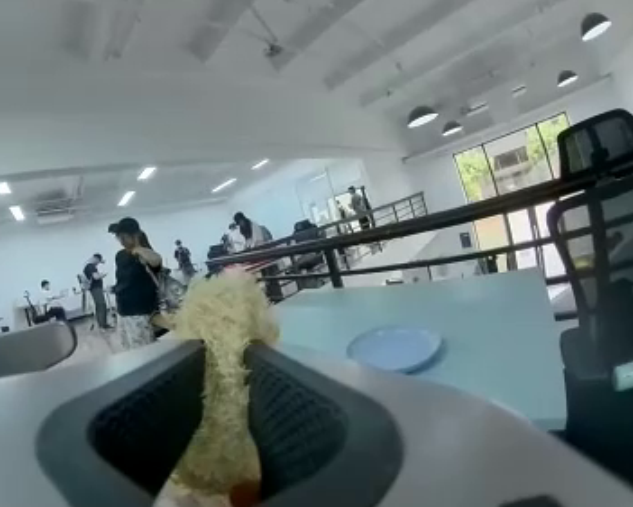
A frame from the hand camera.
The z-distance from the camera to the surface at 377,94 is 17.8 ft.
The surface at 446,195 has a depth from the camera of 22.2 ft.
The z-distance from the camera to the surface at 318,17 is 9.6 ft.
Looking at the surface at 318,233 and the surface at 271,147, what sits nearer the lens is the surface at 271,147.
